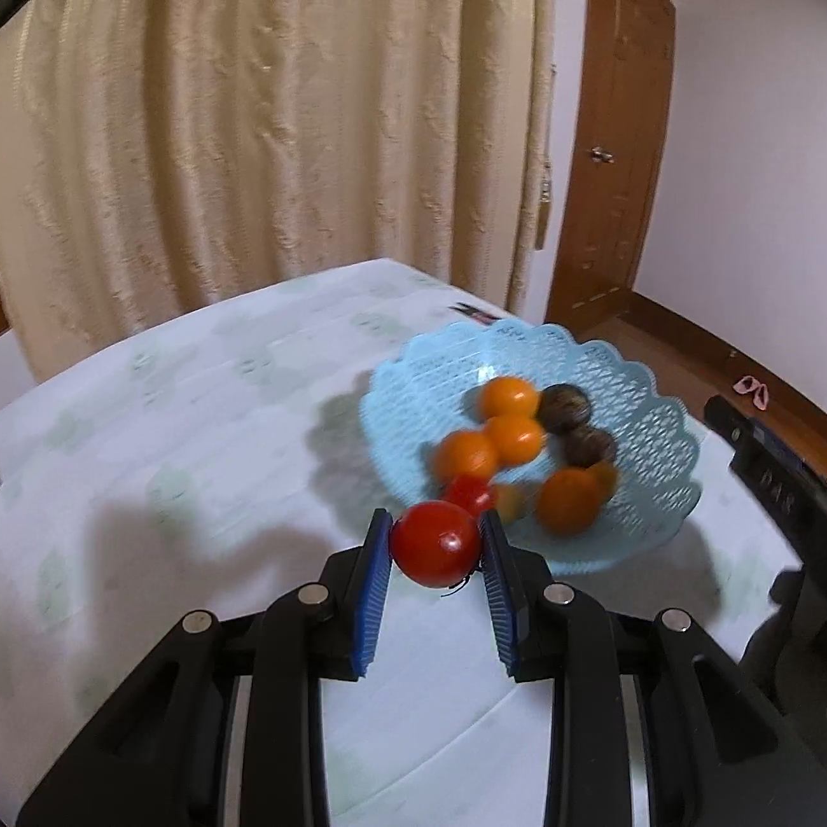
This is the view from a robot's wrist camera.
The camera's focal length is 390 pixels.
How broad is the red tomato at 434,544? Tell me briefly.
1.0 inches
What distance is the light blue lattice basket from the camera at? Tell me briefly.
Approximately 10.9 inches.
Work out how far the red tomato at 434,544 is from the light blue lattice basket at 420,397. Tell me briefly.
Roughly 7.0 inches in a straight line.
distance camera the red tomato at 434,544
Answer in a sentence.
It's 4.2 inches away.
